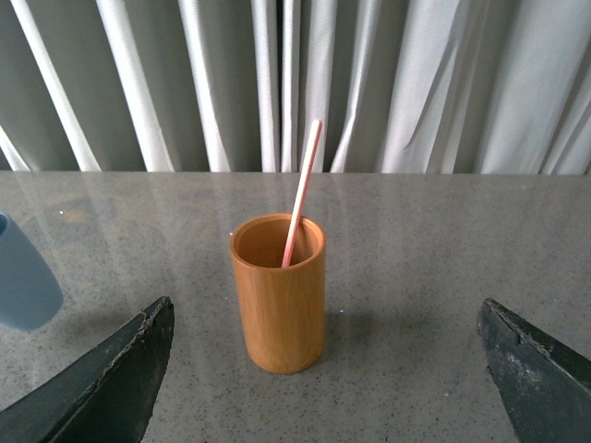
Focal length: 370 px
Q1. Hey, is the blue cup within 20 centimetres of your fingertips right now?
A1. no

